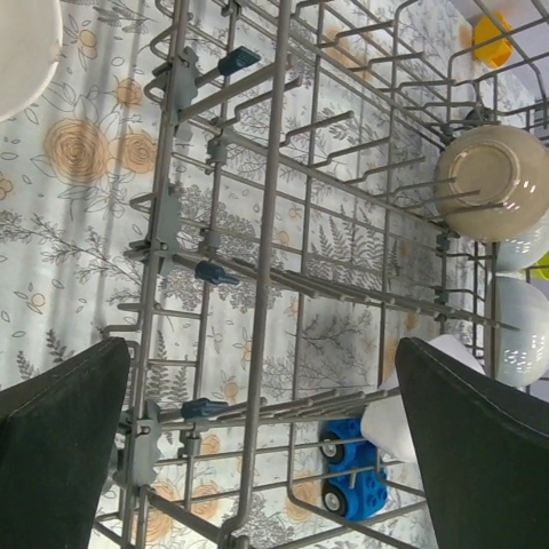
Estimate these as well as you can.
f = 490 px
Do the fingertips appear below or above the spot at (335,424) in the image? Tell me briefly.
In the image, the fingertips are above the spot at (335,424).
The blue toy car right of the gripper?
yes
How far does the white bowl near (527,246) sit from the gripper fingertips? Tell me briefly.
About 44.3 centimeters from the white bowl near (527,246).
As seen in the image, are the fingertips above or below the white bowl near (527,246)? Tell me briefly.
In the image, the fingertips are below the white bowl near (527,246).
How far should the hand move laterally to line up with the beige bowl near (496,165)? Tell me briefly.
Just about 20.3 centimeters to the right.
